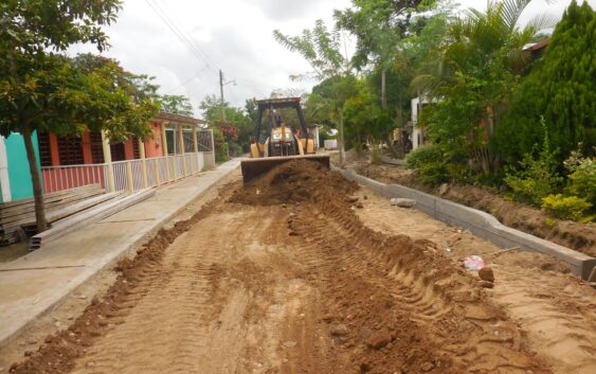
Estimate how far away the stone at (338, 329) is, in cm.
377.1
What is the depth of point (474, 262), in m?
4.586
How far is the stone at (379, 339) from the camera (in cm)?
335.4
